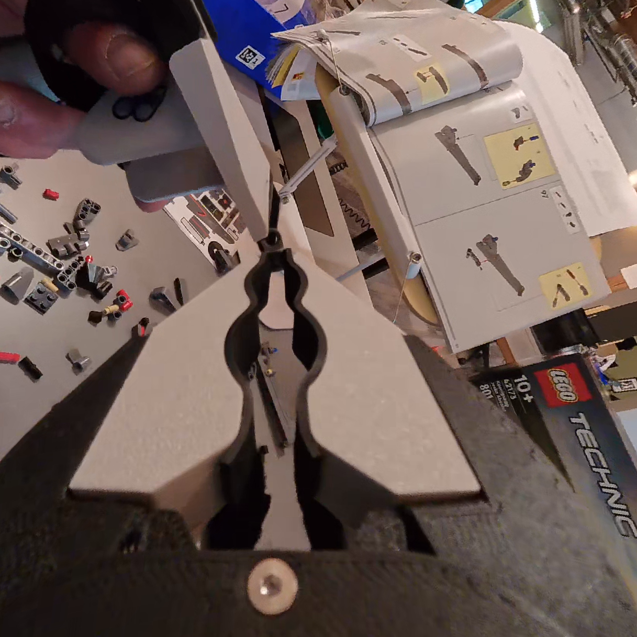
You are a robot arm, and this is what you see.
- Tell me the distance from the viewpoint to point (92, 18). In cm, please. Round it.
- 13 centimeters
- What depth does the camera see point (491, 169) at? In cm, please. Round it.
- 46 centimeters
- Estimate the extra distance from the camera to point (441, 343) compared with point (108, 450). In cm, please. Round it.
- 341 centimeters
